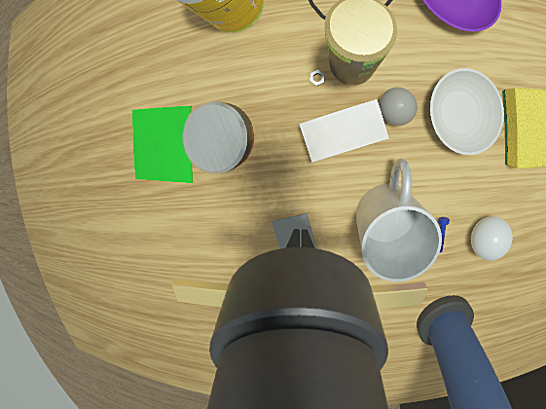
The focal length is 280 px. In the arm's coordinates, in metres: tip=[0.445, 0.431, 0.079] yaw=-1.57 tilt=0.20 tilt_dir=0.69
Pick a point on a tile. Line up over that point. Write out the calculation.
Tile: at (287, 226)
Where the gripper would land: (317, 183)
Gap right in the picture ≈ -0.037 m
Gap up in the picture ≈ -0.056 m
Picture right, in the arm's axes = (cos(yaw), sin(yaw)) = (cos(-1.57), sin(-1.57)) = (0.001, -1.000)
Picture up, in the arm's axes = (-sin(yaw), cos(yaw)) = (1.000, 0.001)
Move = gap right · picture right + gap up · picture up = -0.037 · (0.001, -1.000) + (-0.056) · (1.000, 0.001) = (-0.056, 0.037) m
Target = tip + move = (0.445, 0.431) + (-0.056, 0.037) = (0.389, 0.468) m
Length of the move = √((-0.056)² + 0.037²) = 0.067 m
Already lined up (within 0.02 m)? 0.067 ≥ 0.02, so no
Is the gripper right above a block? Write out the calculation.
Block: at (344, 130)
Where the gripper would land: (317, 183)
Gap right in the picture ≈ 0.028 m
Gap up in the picture ≈ 0.065 m
Picture right, in the arm's axes = (cos(yaw), sin(yaw)) = (cos(-1.57), sin(-1.57)) = (0.001, -1.000)
Picture up, in the arm's axes = (-sin(yaw), cos(yaw)) = (1.000, 0.001)
Move = gap right · picture right + gap up · picture up = 0.028 · (0.001, -1.000) + 0.065 · (1.000, 0.001) = (0.065, -0.028) m
Target = tip + move = (0.445, 0.431) + (0.065, -0.028) = (0.510, 0.403) m
Length of the move = √(0.065² + (-0.028)²) = 0.071 m
Lined up (within 0.02 m)? 0.071 ≥ 0.02, so no
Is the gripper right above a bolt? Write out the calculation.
Bolt: at (443, 227)
Where the gripper would land: (317, 183)
Gap right in the picture ≈ 0.161 m
Gap up in the picture ≈ -0.047 m
Picture right, in the arm's axes = (cos(yaw), sin(yaw)) = (cos(-1.57), sin(-1.57)) = (0.001, -1.000)
Picture up, in the arm's axes = (-sin(yaw), cos(yaw)) = (1.000, 0.001)
Move = gap right · picture right + gap up · picture up = 0.161 · (0.001, -1.000) + (-0.047) · (1.000, 0.001) = (-0.047, -0.161) m
Target = tip + move = (0.445, 0.431) + (-0.047, -0.161) = (0.398, 0.270) m
Length of the move = √((-0.047)² + (-0.161)²) = 0.168 m
Lined up (within 0.02 m)? 0.168 ≥ 0.02, so no
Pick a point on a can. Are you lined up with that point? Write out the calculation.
Can: at (217, 137)
Where the gripper would land: (317, 183)
Gap right in the picture ≈ -0.112 m
Gap up in the picture ≈ 0.056 m
Picture right, in the arm's axes = (cos(yaw), sin(yaw)) = (cos(-1.57), sin(-1.57)) = (0.001, -1.000)
Picture up, in the arm's axes = (-sin(yaw), cos(yaw)) = (1.000, 0.001)
Move = gap right · picture right + gap up · picture up = -0.112 · (0.001, -1.000) + 0.056 · (1.000, 0.001) = (0.056, 0.112) m
Target = tip + move = (0.445, 0.431) + (0.056, 0.112) = (0.501, 0.543) m
Length of the move = √(0.056² + 0.112²) = 0.125 m
Lined up (within 0.02 m)? 0.125 ≥ 0.02, so no
